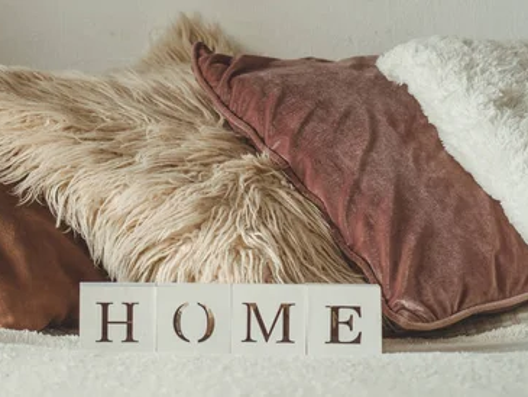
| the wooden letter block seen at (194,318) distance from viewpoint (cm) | 134 |
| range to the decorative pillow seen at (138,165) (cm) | 155 |
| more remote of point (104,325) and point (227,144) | point (227,144) |
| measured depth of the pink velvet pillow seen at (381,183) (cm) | 155 |
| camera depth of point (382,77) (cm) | 165 |
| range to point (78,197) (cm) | 155 |
